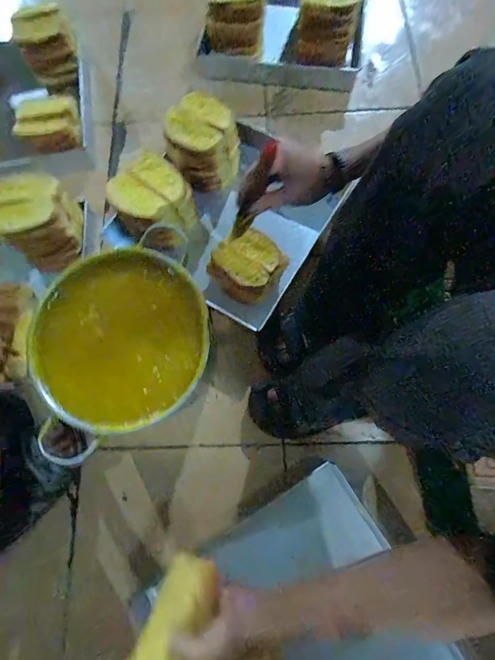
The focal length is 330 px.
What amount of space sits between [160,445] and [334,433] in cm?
34.7

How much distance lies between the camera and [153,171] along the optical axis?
0.638 meters

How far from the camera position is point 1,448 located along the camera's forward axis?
0.575 meters

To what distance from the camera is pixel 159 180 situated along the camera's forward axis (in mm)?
637

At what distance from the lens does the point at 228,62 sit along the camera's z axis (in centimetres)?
82.9

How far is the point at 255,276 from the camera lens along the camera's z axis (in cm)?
64.9

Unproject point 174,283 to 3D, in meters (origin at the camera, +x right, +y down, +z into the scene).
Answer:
(-0.121, -0.077, 0.540)

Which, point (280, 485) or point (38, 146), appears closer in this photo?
point (280, 485)

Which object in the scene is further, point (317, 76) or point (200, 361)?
point (317, 76)

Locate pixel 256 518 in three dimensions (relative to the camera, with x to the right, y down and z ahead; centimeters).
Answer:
(1.5, 31.5, 54.6)

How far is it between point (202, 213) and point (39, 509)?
0.678 m

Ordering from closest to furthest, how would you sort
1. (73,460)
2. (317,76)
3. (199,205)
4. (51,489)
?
(73,460), (51,489), (199,205), (317,76)

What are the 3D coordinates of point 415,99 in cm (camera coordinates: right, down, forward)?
(49.1, -67.3, 95.4)

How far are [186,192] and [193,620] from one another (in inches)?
26.27

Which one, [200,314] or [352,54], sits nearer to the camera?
[200,314]

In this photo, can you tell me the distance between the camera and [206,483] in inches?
24.73

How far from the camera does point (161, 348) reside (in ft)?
1.688

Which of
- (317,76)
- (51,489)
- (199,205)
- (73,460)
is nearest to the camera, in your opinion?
(73,460)

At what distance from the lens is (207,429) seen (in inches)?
25.80

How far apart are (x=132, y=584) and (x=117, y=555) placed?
0.055 metres

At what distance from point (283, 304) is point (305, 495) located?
0.341m

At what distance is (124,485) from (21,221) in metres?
0.531

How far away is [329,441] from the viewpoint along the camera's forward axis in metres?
0.642
